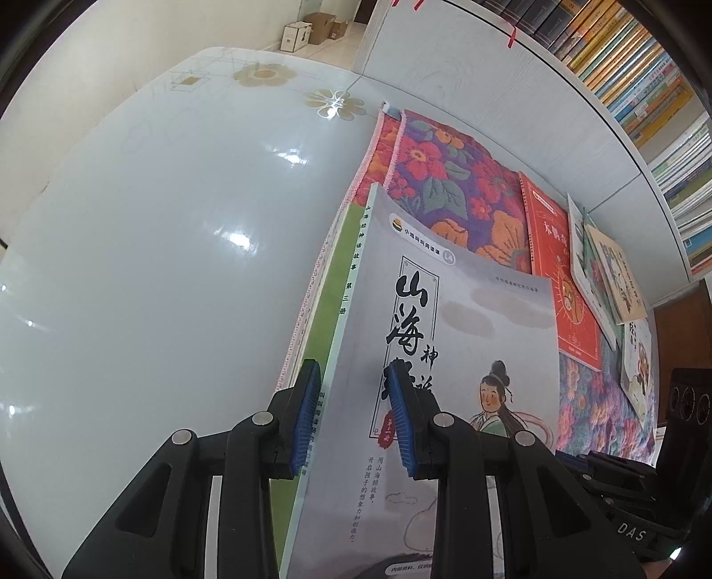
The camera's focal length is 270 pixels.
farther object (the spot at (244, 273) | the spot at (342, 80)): spot at (342, 80)
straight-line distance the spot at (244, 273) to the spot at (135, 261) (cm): 9
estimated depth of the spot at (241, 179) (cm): 19
